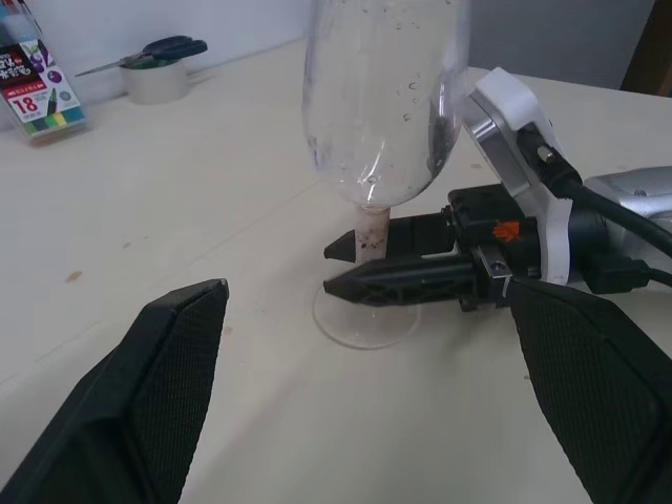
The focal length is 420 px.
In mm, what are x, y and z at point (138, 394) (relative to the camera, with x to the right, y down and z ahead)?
(-29, 20, 59)

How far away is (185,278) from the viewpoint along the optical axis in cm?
28.9

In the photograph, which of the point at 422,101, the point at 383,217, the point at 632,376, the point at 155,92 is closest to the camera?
the point at 632,376

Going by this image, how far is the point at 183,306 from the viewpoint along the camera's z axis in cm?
7.8

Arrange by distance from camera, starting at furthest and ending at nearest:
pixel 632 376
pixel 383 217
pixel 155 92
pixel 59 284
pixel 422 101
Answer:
pixel 155 92, pixel 59 284, pixel 383 217, pixel 422 101, pixel 632 376

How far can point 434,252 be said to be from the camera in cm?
24.0

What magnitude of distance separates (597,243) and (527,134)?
66 mm

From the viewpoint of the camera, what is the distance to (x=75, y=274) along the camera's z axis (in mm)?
295

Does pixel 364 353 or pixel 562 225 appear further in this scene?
pixel 364 353

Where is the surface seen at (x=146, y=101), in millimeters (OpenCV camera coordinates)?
(-269, -214, 575)

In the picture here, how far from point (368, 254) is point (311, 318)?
2.58 inches

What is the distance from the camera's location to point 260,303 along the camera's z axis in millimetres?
269

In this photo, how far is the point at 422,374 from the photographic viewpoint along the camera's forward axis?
8.82 inches

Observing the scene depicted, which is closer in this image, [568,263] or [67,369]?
[568,263]

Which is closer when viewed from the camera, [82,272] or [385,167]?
[385,167]

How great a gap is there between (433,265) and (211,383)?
13.2 cm

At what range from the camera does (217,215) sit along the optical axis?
348 millimetres

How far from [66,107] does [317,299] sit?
0.424m

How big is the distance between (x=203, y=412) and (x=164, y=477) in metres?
0.019

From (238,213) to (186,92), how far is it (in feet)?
1.149

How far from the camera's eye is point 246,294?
0.276 meters

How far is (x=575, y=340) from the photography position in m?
0.074

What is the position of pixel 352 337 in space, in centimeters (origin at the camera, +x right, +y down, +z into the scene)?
(0.9, 5.0, 24.6)
